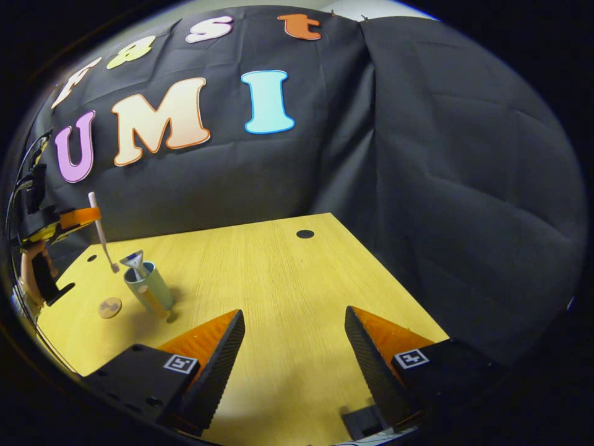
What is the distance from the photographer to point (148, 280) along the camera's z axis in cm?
28.2

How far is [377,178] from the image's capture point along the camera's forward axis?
29.90 inches

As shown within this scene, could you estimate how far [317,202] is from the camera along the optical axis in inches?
29.75

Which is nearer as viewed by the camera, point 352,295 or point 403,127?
point 352,295

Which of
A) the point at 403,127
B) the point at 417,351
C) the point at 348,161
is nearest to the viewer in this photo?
the point at 417,351

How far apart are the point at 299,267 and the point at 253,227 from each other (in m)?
0.292

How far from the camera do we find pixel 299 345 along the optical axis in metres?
0.261

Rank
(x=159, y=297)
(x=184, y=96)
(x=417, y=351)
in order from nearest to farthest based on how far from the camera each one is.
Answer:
(x=417, y=351) → (x=159, y=297) → (x=184, y=96)

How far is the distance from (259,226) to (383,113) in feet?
2.258

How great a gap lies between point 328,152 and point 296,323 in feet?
2.051

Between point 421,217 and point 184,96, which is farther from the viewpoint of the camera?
point 421,217

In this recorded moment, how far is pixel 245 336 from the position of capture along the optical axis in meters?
0.278

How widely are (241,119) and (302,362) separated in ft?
2.371

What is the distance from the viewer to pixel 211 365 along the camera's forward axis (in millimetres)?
66

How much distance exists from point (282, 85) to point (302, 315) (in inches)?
29.97

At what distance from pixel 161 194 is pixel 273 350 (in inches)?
24.95

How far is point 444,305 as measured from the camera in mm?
527

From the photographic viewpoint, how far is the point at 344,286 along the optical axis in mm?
393

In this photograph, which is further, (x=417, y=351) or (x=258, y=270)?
(x=258, y=270)

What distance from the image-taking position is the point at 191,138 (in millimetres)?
525

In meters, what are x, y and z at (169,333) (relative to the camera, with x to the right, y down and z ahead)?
(-0.237, 0.232, 0.259)

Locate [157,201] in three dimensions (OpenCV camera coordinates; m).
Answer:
(-0.488, -0.092, 0.571)

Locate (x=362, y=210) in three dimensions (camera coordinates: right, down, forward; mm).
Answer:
(279, -62, 809)
